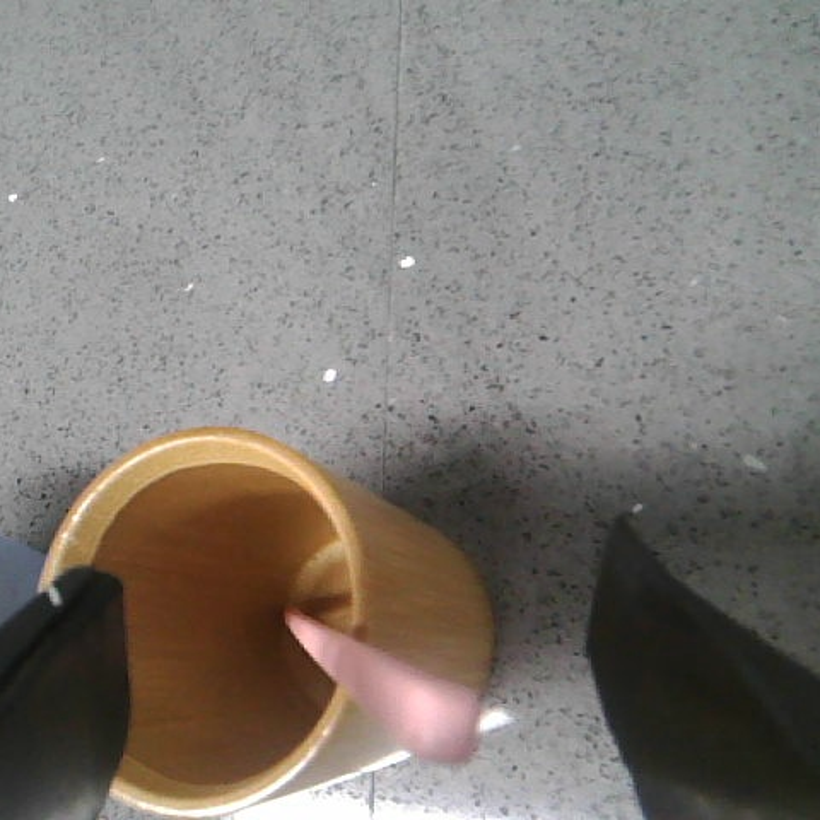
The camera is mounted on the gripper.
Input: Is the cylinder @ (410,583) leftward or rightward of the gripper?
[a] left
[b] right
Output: b
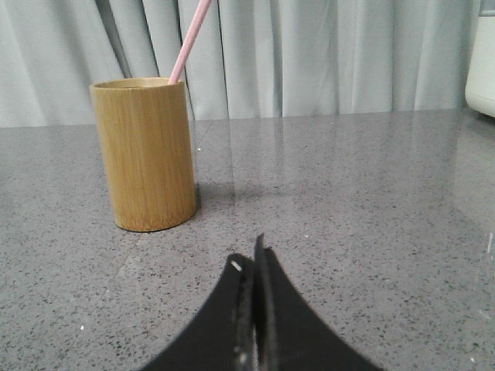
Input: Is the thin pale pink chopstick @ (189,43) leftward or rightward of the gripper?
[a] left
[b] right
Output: a
